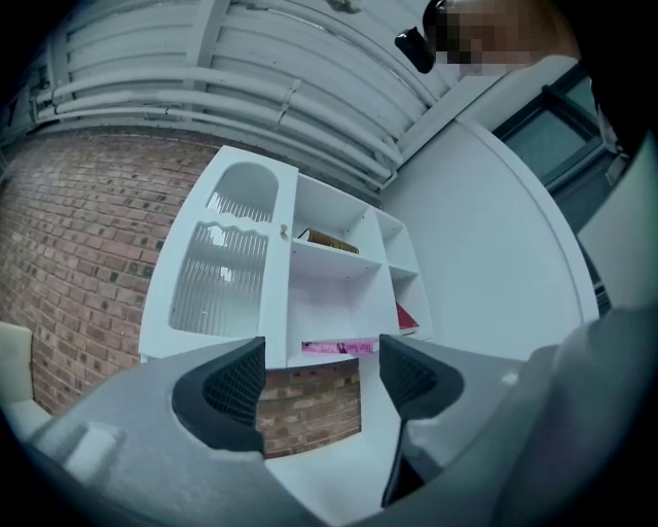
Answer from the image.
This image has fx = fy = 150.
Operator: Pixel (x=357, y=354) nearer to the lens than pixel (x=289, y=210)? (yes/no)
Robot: yes
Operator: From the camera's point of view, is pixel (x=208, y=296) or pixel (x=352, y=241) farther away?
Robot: pixel (x=352, y=241)
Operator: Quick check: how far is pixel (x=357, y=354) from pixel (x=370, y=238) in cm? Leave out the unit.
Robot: 50.7
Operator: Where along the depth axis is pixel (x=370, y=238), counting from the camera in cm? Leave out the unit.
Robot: 71.4
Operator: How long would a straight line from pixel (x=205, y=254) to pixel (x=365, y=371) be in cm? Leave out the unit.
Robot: 71.8
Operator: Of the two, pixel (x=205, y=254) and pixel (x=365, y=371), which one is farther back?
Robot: pixel (x=365, y=371)
